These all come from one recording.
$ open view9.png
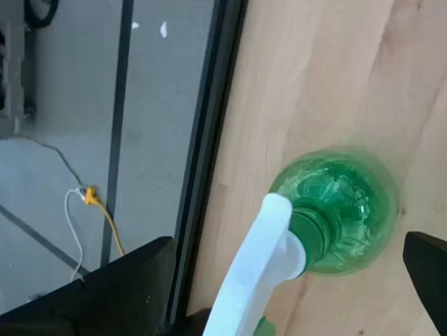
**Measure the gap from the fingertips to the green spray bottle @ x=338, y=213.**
approx. 8.5 cm

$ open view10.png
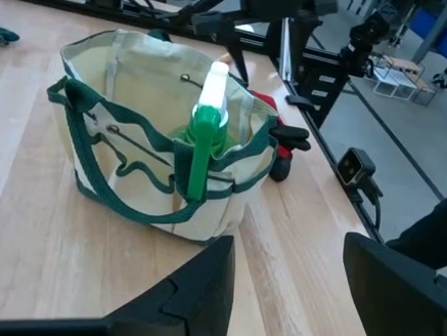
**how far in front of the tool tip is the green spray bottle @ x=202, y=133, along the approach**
approx. 10.1 cm

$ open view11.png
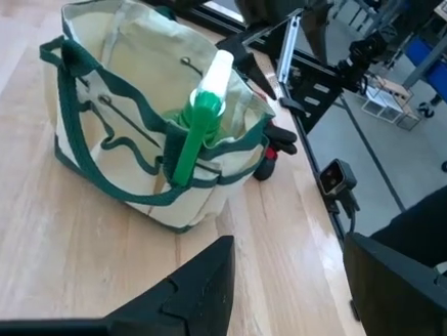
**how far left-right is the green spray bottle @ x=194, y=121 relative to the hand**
4.7 cm left

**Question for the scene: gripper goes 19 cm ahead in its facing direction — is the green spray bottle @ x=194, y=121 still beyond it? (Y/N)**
N

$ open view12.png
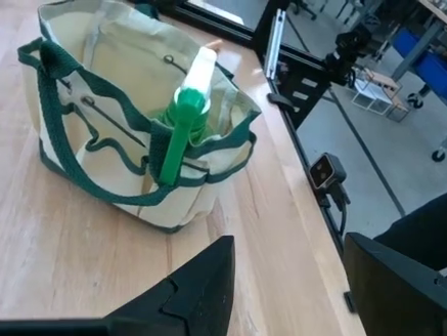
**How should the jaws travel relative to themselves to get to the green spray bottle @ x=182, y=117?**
5.5 cm left, 2.7 cm up and 10.5 cm forward

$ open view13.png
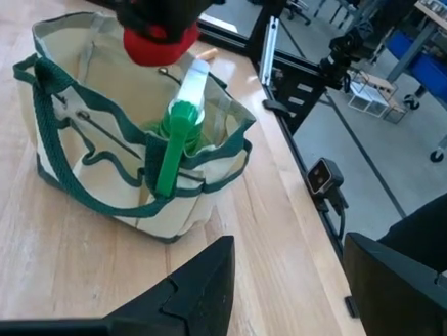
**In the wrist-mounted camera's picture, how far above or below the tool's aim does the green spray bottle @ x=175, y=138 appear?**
1.3 cm up

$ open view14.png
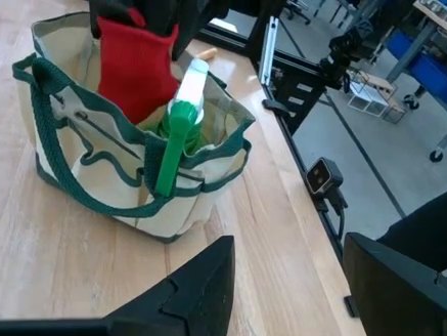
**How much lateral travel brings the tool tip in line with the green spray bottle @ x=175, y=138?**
6.1 cm left

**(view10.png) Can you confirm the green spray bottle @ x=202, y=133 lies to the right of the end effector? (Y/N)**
N

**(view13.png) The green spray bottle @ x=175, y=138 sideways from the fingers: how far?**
6.1 cm left

